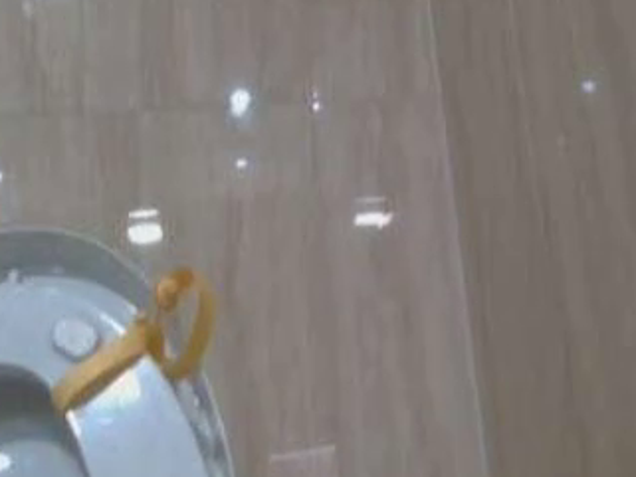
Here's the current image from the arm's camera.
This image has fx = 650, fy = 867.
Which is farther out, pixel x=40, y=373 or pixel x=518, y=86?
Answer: Pixel x=518, y=86, by depth.
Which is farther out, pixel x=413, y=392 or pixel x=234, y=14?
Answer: Pixel x=234, y=14, by depth.
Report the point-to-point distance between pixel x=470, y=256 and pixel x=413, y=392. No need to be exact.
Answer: They're about 166 mm apart.
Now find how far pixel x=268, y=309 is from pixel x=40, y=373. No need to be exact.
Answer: Somewhere around 350 mm.
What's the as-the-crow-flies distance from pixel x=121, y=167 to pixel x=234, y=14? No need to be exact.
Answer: It's about 224 mm.
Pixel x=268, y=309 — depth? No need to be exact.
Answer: Maybe 825 mm.
